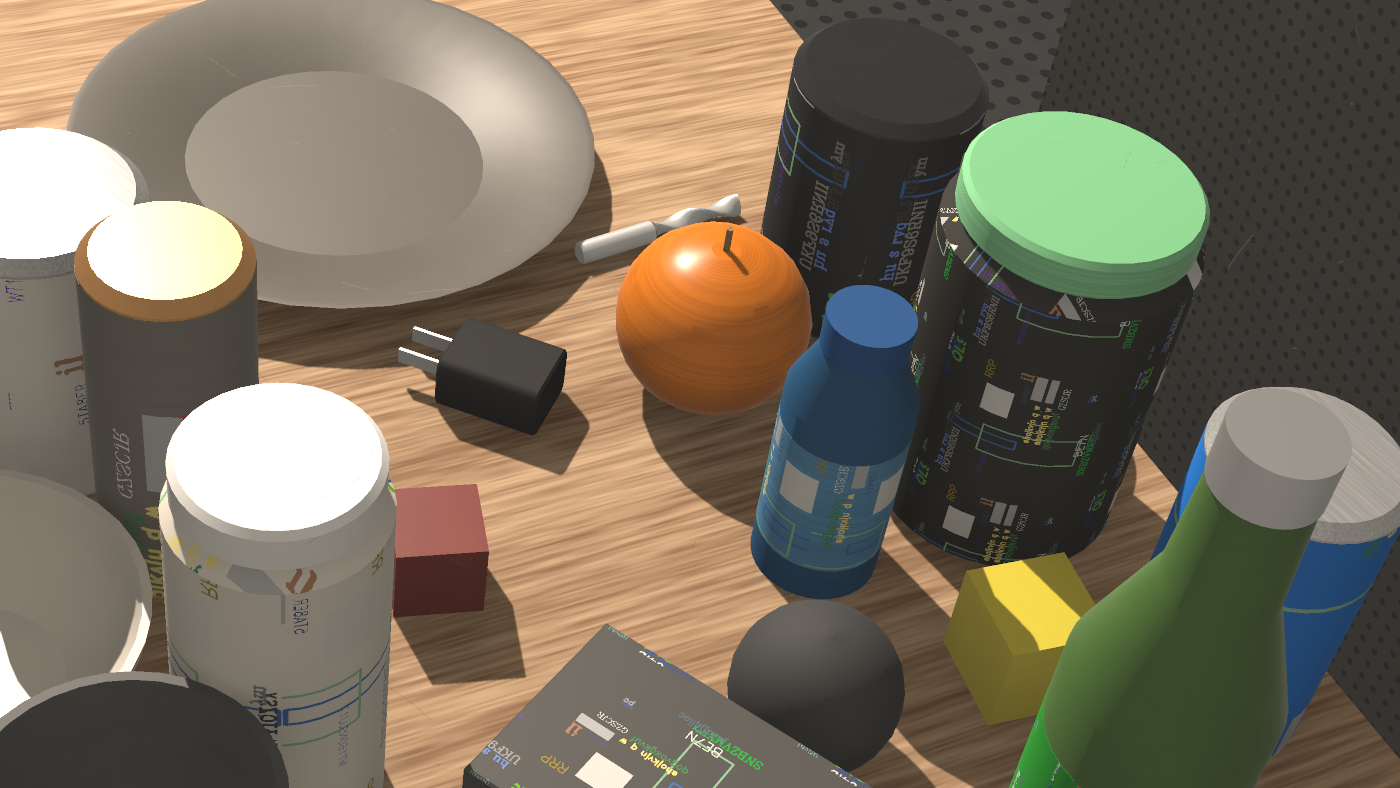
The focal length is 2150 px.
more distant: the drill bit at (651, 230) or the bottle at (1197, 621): the drill bit
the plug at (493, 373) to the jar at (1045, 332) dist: 21 cm
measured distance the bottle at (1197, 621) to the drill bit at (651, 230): 39 cm
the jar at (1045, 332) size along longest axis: 16 cm
